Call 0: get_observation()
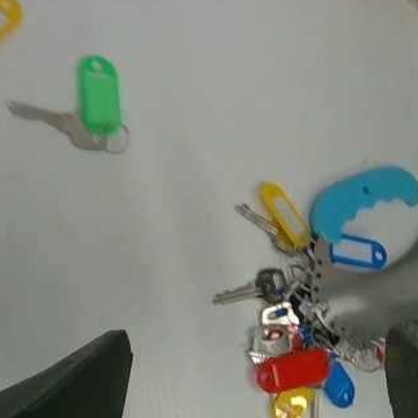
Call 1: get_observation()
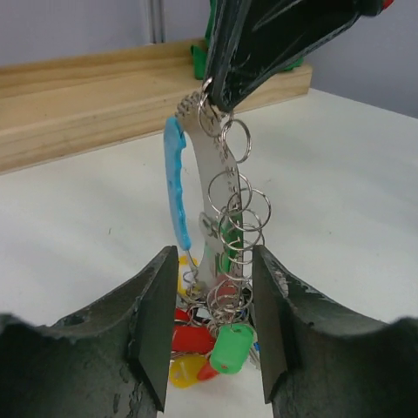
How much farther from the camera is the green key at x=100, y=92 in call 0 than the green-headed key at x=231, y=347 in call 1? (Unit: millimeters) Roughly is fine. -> 73mm.
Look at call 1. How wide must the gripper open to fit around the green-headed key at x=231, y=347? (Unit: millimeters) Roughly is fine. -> 22mm.
